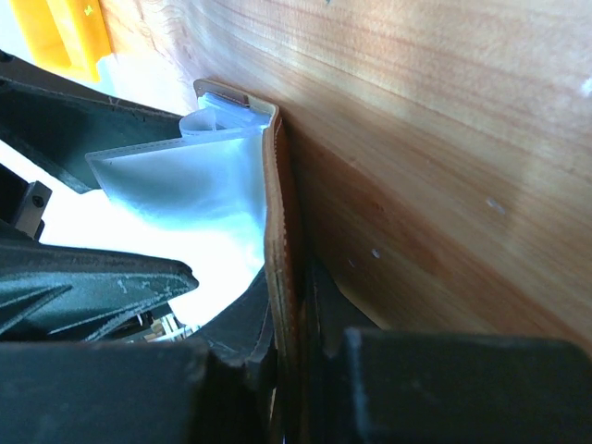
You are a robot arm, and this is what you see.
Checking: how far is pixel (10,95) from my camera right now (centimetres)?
I'd say 13.9 cm.
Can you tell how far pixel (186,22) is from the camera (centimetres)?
Around 17.9 cm.
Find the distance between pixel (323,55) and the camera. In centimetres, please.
Depth: 9.8 cm.
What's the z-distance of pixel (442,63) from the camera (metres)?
About 0.068 m.
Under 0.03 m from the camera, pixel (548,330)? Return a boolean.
false
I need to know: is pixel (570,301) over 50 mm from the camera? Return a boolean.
true
